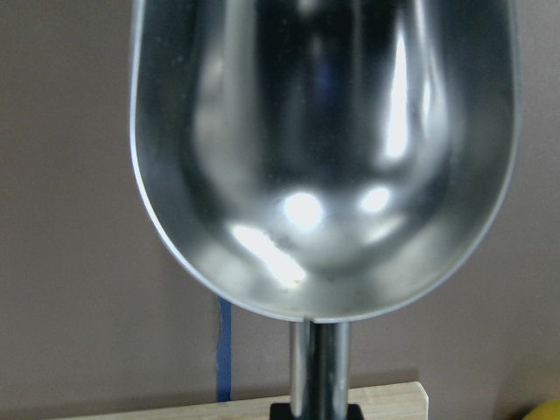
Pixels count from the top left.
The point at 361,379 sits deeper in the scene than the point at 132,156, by 0.166 m.
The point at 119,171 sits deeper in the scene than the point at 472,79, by 0.102 m.
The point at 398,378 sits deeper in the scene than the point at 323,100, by 0.159 m.
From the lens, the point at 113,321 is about 0.256 m away.
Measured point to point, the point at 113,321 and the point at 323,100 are 0.204 m apart.
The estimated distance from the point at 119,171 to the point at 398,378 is 0.232 m.
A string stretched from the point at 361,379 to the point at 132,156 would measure 0.236 m.
